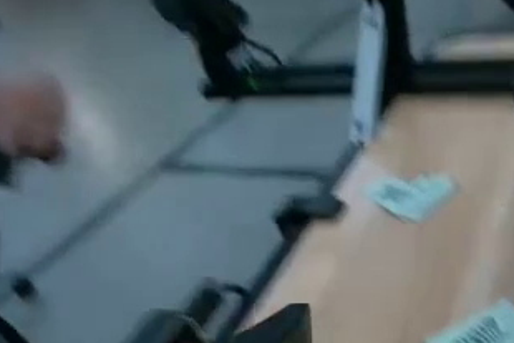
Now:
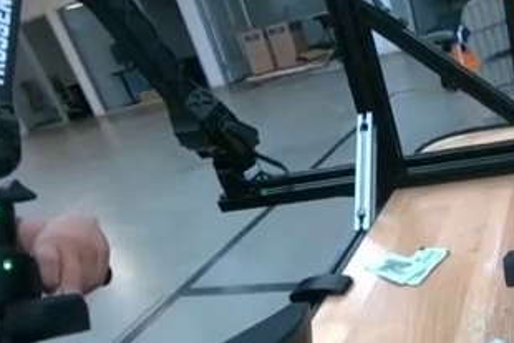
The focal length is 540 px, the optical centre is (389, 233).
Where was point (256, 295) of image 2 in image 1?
[240, 180]
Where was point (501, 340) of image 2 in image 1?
[508, 301]
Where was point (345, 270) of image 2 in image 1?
[339, 193]
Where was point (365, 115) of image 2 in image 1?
[373, 2]
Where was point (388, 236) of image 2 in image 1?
[388, 155]
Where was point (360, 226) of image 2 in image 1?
[358, 138]
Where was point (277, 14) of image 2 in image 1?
out of view
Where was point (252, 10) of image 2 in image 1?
out of view
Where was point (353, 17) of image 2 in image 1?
out of view
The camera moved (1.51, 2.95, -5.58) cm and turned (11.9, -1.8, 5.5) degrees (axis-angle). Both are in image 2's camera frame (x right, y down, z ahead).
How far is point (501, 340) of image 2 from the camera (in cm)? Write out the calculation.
In image 1: (508, 301)
Lens distortion: small
With the camera's turn undone = (508, 301) rotated by (-11.9, 1.8, -5.5) degrees = (544, 407)
Shift in y = 407 - 340 = 67 px
Pixels from centre = 407 - 233 = 174 px
Depth = (focal length · move down - pixels from centre · move ahead) / shift = (540 · 2.95 - 174 · (-5.58)) / 67 = (1593 - (-970.92)) / 67 = 2563.92 / 67 = 38.3 cm
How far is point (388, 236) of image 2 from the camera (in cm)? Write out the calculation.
In image 1: (388, 155)
Lens distortion: small
With the camera's turn undone = (388, 155) rotated by (-11.9, 1.8, -5.5) degrees = (403, 267)
Shift in y = 267 - 236 = 31 px
Pixels from centre = 267 - 233 = 34 px
Depth = (focal length · move down - pixels from centre · move ahead) / shift = (540 · 2.95 - 34 · (-5.58)) / 31 = (1593 - (-189.72)) / 31 = 1782.72 / 31 = 57.5 cm
